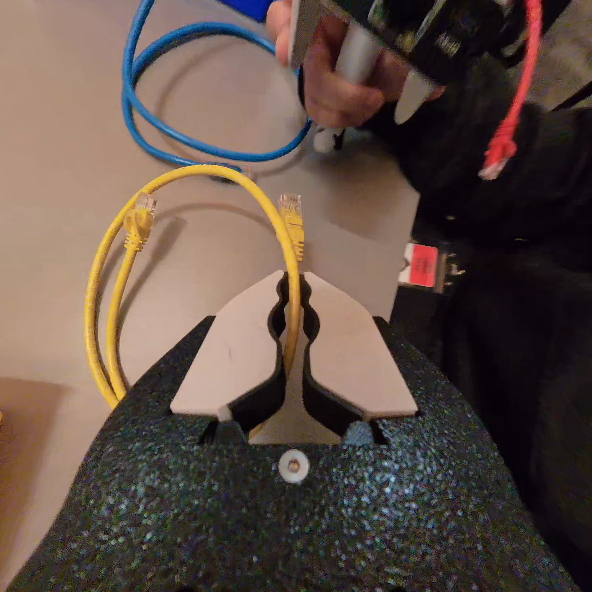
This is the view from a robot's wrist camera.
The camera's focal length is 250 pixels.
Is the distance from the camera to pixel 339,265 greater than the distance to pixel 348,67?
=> Yes
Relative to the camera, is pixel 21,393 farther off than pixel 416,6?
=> Yes
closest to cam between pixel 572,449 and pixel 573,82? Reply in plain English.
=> Pixel 572,449.
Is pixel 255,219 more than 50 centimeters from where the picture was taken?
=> No
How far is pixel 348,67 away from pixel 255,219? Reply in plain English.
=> It comes to 12.5 centimeters.
